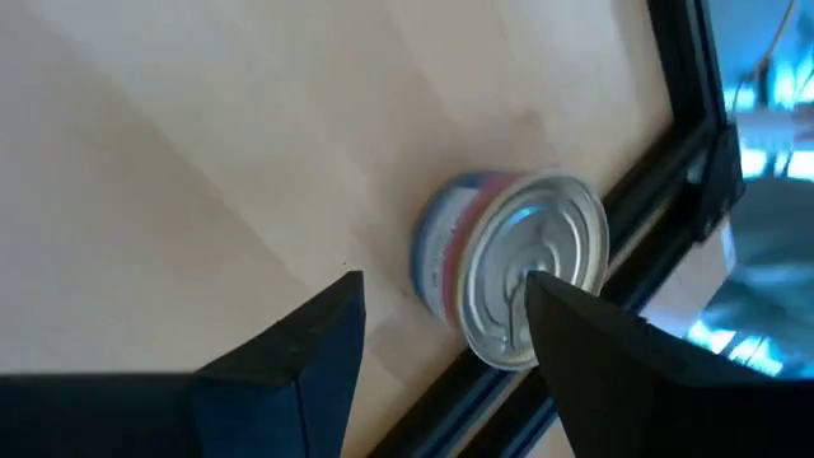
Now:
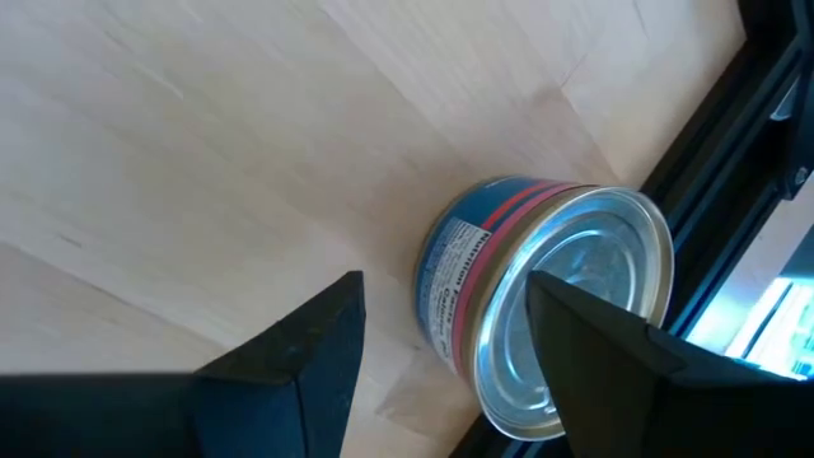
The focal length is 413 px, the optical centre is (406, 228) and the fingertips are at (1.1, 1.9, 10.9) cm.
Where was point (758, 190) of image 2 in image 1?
[673, 237]
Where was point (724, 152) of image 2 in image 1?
[651, 195]
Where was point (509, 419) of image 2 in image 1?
[480, 344]
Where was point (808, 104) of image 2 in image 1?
[713, 171]
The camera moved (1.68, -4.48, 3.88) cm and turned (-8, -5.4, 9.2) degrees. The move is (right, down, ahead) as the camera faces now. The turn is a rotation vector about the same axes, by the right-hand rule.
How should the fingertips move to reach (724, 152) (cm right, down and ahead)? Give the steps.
In image 1: (651, 195)
Lens distortion: small
Without the rotation = (651, 195) rotated by (8, 5.4, -9.2) degrees = (701, 86)
Disparity in y = 86 - 152 = -66 px
Pixels from centre = 86 - 228 = -142 px
Depth = (focal length × move down - pixels from centre × move ahead) / disparity = (413 × (-4.48) - (-142) × 3.88) / (-66) = (-1850.24 - (-550.96)) / (-66) = -1299.28 / (-66) = 19.7 cm
Right of the camera ≈ 15.4 cm
Down from the camera ≈ -3.7 cm
Offset = (right, down, depth) - fingertips = (15.4, -3.7, 19.7) - (1.1, 1.9, 10.9) = (14.3, -5.6, 8.8) cm
Is that point where the fingertips would close? no
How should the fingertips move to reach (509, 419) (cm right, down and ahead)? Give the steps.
In image 1: (480, 344)
Lens distortion: small
Without the rotation = (480, 344) rotated by (8, 5.4, -9.2) degrees = (531, 270)
Disparity in y = 270 - 419 = -149 px
Pixels from centre = 270 - 228 = 42 px
Depth = (focal length × move down - pixels from centre × move ahead) / disparity = (413 × (-4.48) - 42 × 3.88) / (-149) = (-1850.24 - 162.96) / (-149) = -2013.2 / (-149) = 13.5 cm
Right of the camera = (x - centre x) × depth / focal length = (509 - 406) × 13.5 / 413 = 3.4 cm
Down from the camera = (y - centre y) × depth / focal length = (419 - 228) × 13.5 / 413 = 6.2 cm
Offset = (right, down, depth) - fingertips = (3.4, 6.2, 13.5) - (1.1, 1.9, 10.9) = (2.3, 4.3, 2.6) cm
Is that point where the fingertips would close? no
